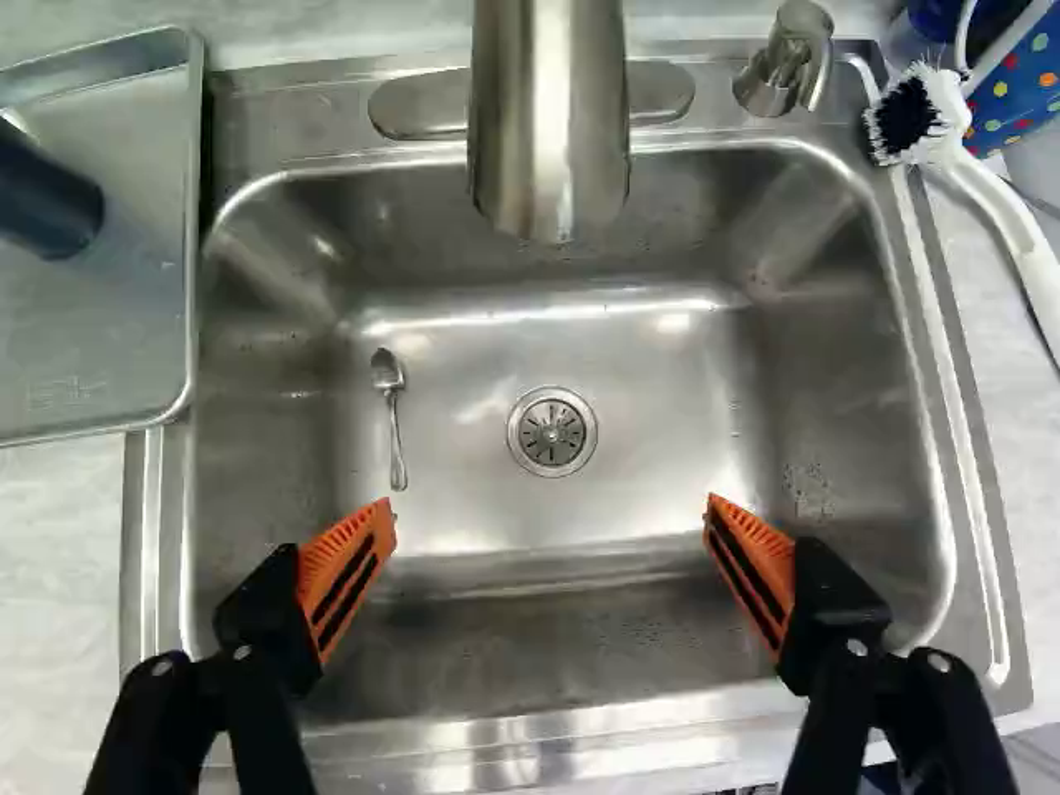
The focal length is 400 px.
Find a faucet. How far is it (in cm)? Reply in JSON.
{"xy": [550, 95], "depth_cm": 10.4}
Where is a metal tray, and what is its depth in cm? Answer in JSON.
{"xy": [96, 323], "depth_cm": 28.2}
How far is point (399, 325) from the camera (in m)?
0.487
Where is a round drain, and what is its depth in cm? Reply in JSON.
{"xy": [550, 423], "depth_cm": 50.6}
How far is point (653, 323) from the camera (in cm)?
51.6
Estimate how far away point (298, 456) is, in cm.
39.0
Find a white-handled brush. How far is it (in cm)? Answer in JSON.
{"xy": [918, 123], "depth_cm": 28.0}
